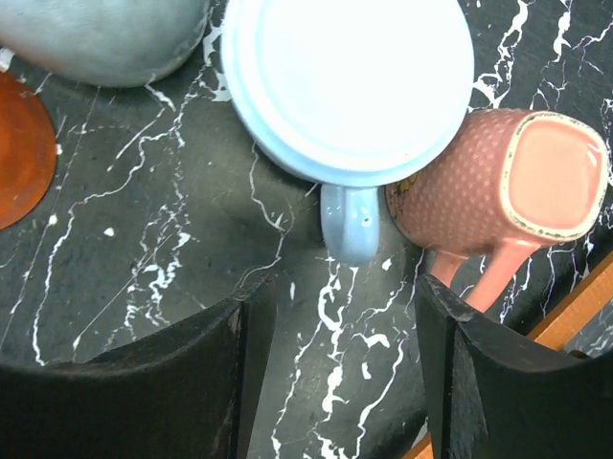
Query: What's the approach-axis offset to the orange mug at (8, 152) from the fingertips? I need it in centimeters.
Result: Along where the gripper points, the separation between its tips and the orange mug at (8, 152) is 5.5 cm.
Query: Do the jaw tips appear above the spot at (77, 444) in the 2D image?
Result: Yes.
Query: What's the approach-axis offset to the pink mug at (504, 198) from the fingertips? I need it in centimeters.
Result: Along where the gripper points, the separation between its tips and the pink mug at (504, 198) is 3.1 cm.
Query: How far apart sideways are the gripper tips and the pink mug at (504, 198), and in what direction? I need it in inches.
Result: Centering the tool tip on the pink mug at (504, 198) calls for a sideways translation of 2.4 in to the right.
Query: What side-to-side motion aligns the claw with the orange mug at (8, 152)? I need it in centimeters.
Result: Compared with the fingertips, the orange mug at (8, 152) sits off to the side by 14.0 cm to the left.
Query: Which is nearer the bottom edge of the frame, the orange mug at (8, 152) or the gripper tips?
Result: The gripper tips are nearer the bottom of the frame than the orange mug at (8, 152).
